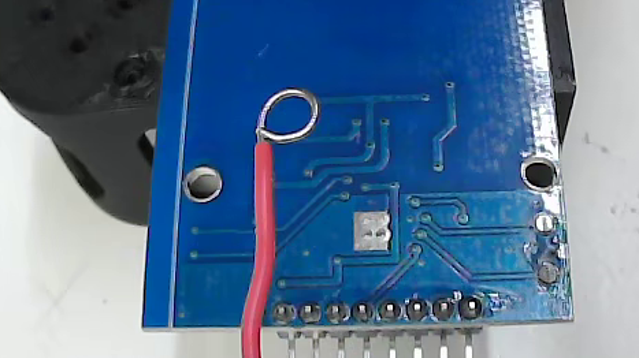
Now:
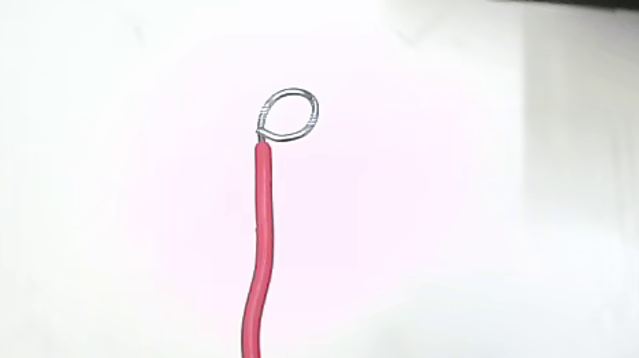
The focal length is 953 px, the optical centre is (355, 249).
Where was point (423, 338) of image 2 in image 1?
out of view
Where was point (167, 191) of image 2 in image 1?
out of view
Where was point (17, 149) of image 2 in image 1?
out of view
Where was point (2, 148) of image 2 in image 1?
out of view
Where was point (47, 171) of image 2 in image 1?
out of view
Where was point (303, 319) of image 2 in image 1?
out of view
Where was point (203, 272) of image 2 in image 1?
out of view
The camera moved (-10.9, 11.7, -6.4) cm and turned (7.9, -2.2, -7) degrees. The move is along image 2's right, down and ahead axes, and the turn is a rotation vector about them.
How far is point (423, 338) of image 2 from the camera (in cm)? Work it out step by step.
Match in image 1: out of view, so can't triangulate
Depth by eye ≈ 28.6 cm
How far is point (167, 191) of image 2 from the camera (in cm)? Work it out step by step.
Match in image 1: out of view, so can't triangulate
Depth by eye ≈ 32.0 cm
